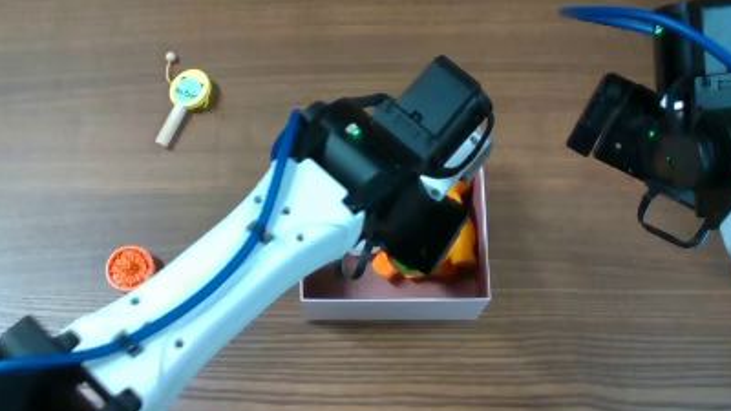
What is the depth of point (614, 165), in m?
0.660
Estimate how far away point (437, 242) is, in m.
0.661
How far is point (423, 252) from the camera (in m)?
0.662
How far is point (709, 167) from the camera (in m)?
0.484
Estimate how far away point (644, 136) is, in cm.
63.8
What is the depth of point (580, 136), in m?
0.686
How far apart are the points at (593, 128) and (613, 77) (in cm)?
4.3
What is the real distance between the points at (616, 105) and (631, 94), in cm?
2.3
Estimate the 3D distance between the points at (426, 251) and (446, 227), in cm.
2.5
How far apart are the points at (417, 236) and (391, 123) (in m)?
0.127
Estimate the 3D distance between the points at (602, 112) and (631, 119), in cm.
2.8
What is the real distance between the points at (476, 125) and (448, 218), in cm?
10.0
